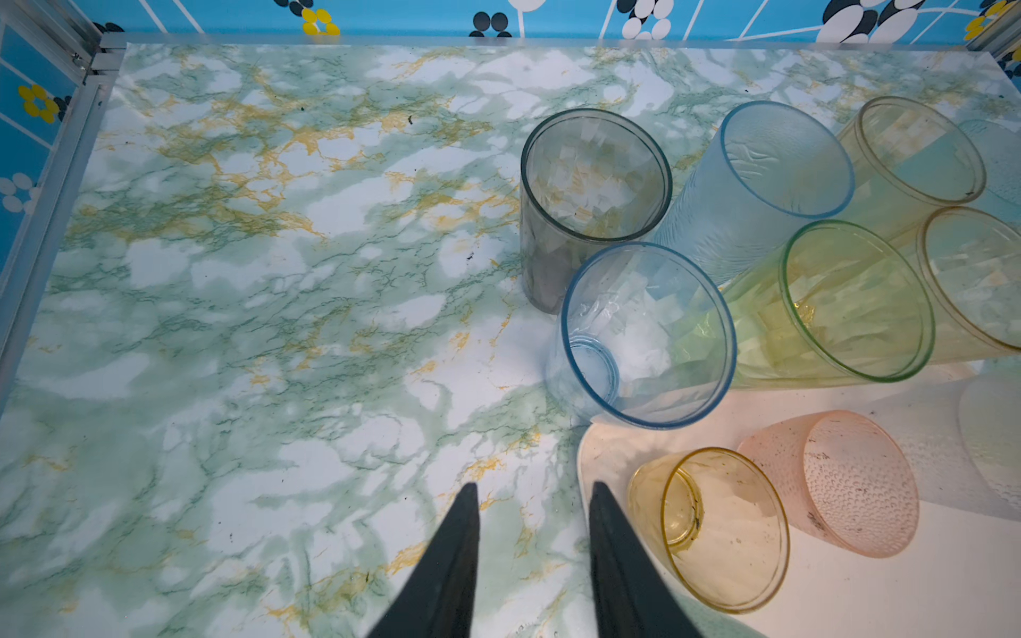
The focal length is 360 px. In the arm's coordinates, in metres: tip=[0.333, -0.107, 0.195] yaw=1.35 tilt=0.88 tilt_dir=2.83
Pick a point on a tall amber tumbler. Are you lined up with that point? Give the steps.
Tall amber tumbler: pixel (920, 169)
Where the gripper would land if lowered straight down: (499, 476)
Offset right in the picture ≈ 0.288 m
Offset up in the picture ≈ 0.188 m
Picture right, in the arm's axes = (cos(yaw), sin(yaw)) = (cos(1.35), sin(1.35)) = (0.219, 0.976)
Picture up, in the arm's axes = (-sin(yaw), cos(yaw)) = (-0.976, 0.219)
Move = offset right × picture right + offset up × picture up = 0.288 × (0.219, 0.976) + 0.188 × (-0.976, 0.219) = (-0.120, 0.322) m
Target = tip + move = (0.333, -0.107) + (-0.120, 0.322) = (0.213, 0.215) m
Length of the move = √((-0.120)² + 0.322²) = 0.344 m
Lined up (within 0.02 m)? 0.344 ≥ 0.02, so no
